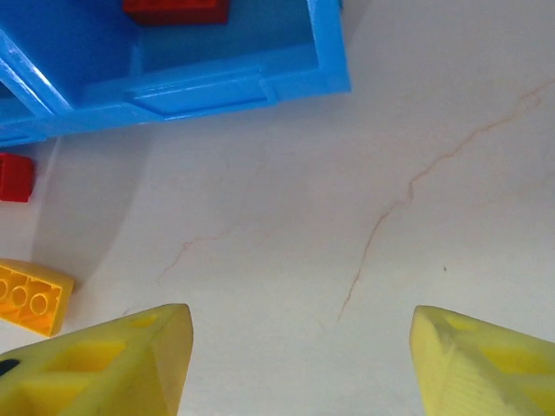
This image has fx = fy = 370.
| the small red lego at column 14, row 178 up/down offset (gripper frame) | Down by 2.9 centimetres |
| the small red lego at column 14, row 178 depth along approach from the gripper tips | 15.1 centimetres |
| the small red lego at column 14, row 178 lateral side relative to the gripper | Left |
